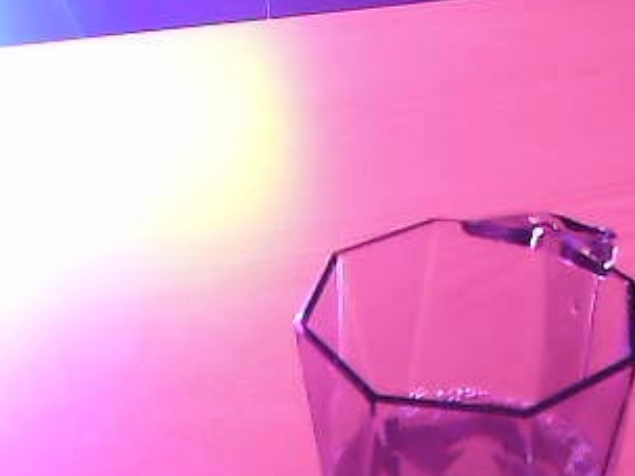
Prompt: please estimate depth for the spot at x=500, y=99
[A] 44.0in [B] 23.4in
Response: [B] 23.4in

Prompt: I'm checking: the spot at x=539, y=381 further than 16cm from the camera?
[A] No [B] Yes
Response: [B] Yes

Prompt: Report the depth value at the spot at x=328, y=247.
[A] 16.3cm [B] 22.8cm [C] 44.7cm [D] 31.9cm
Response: [C] 44.7cm

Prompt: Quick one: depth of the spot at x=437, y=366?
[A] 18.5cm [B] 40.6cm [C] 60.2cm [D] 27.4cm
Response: [D] 27.4cm

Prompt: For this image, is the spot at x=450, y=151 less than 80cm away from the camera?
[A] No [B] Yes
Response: [B] Yes

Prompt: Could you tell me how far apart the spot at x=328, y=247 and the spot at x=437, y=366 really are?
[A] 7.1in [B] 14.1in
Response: [A] 7.1in

